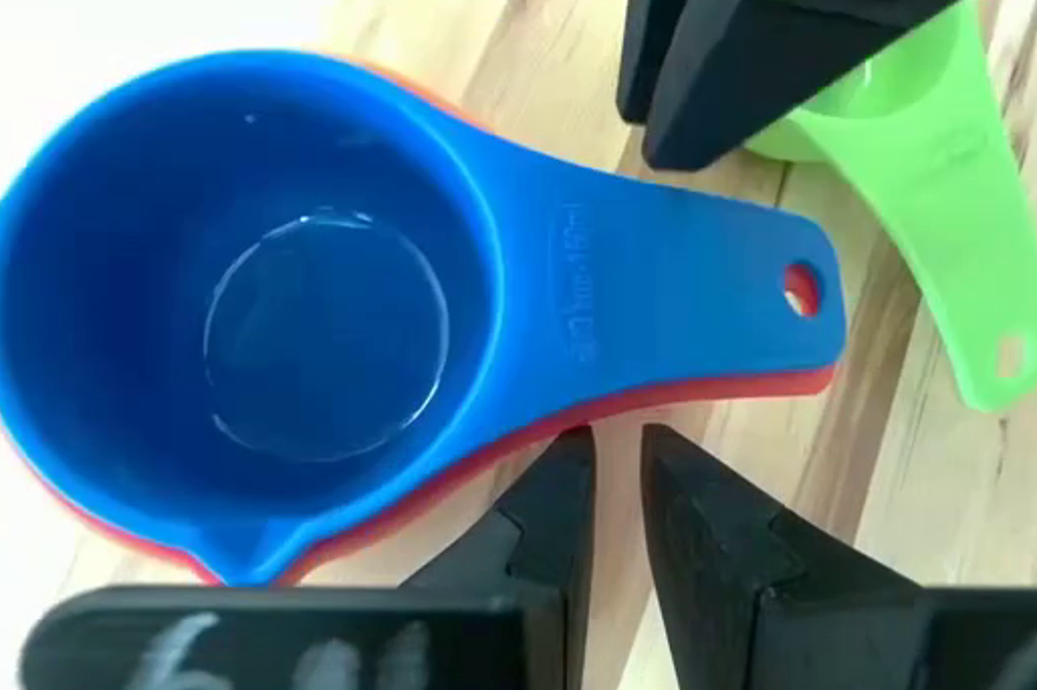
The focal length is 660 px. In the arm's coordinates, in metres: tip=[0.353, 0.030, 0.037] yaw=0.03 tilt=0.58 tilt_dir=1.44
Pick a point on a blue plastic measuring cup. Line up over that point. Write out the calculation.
Blue plastic measuring cup: at (317, 307)
Spot straight below the gripper: (585, 466)
Error right in the picture ≈ -0.058 m
Error up in the picture ≈ 0.031 m
Picture right, in the arm's axes = (cos(yaw), sin(yaw)) = (cos(0.03), sin(0.03)) = (1.000, 0.030)
Picture up, in the arm's axes = (-sin(yaw), cos(yaw)) = (-0.030, 1.000)
Move = error right × picture right + error up × picture up = -0.058 × (1.000, 0.030) + 0.031 × (-0.030, 1.000) = (-0.059, 0.029) m
Target = tip + move = (0.353, 0.030) + (-0.059, 0.029) = (0.294, 0.059) m
Distance to move = √((-0.059)² + 0.029²) = 0.066 m
Lined up before the move (within 0.02 m)? 0.066 ≥ 0.02, so no
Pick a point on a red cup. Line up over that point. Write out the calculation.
Red cup: at (719, 388)
Spot straight below the gripper: (585, 466)
Error right in the picture ≈ 0.015 m
Error up in the picture ≈ 0.012 m
Picture right, in the arm's axes = (cos(yaw), sin(yaw)) = (cos(0.03), sin(0.03)) = (1.000, 0.030)
Picture up, in the arm's axes = (-sin(yaw), cos(yaw)) = (-0.030, 1.000)
Move = error right × picture right + error up × picture up = 0.015 × (1.000, 0.030) + 0.012 × (-0.030, 1.000) = (0.015, 0.012) m
Target = tip + move = (0.353, 0.030) + (0.015, 0.012) = (0.368, 0.042) m
Distance to move = √(0.015² + 0.012²) = 0.019 m
Lined up before the move (within 0.02 m)? 0.019 < 0.02, so yes
